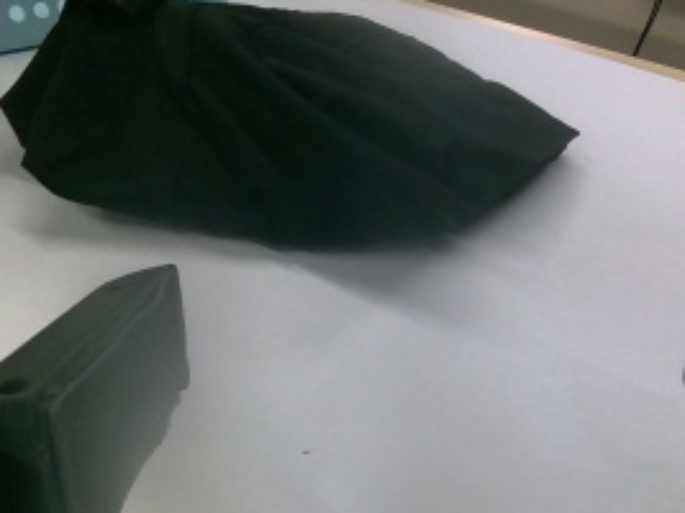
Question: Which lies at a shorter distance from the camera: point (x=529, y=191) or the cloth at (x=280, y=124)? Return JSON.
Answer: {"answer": "cloth at (x=280, y=124)"}

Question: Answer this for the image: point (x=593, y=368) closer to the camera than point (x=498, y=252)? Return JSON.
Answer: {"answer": true}

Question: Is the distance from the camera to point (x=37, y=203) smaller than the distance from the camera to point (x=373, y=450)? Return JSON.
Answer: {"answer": false}

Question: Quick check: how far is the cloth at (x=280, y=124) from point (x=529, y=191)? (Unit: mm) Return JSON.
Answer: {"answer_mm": 122}

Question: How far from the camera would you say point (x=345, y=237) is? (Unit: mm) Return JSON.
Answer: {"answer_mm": 226}

